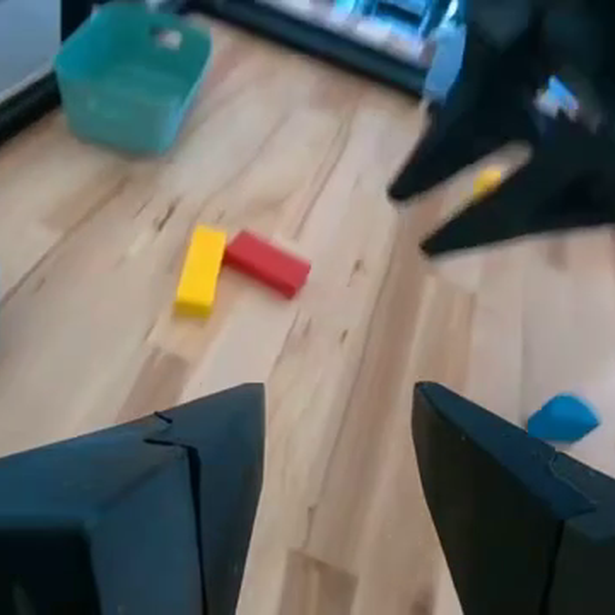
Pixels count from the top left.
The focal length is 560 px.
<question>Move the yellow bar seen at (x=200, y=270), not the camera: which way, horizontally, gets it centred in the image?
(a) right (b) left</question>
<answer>(a) right</answer>
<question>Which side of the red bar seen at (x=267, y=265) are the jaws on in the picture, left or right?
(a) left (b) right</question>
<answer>(b) right</answer>
